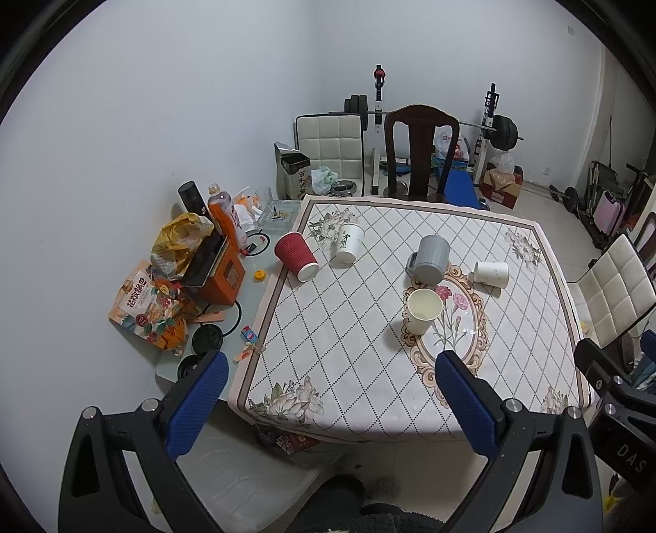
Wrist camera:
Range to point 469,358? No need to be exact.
18 inches

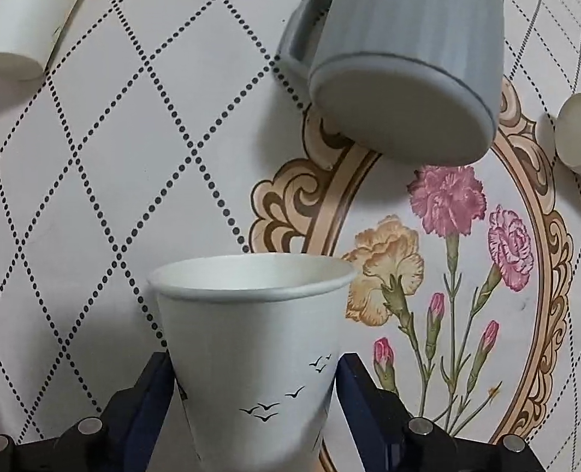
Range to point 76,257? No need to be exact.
6 inches

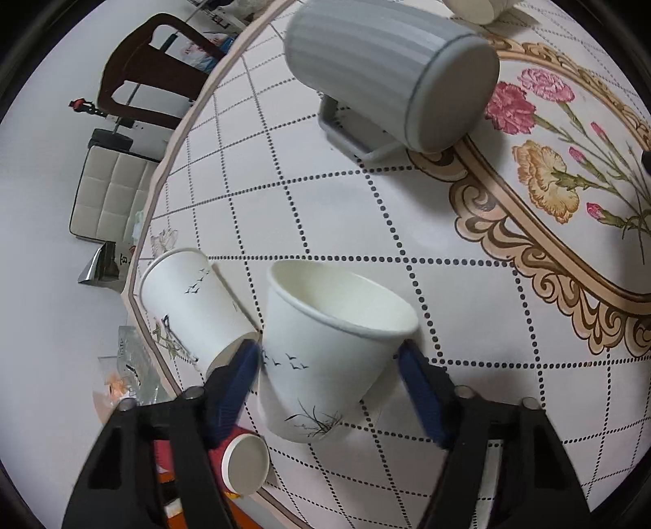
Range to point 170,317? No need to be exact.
6 inches

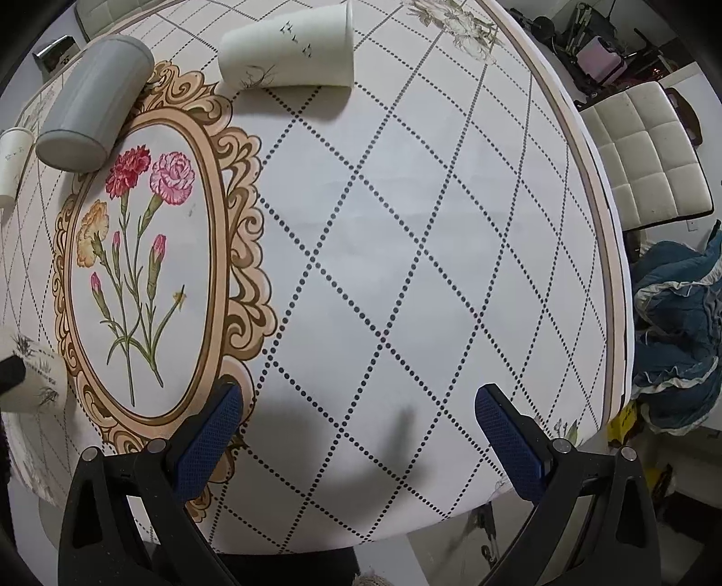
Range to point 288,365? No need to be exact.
6 inches

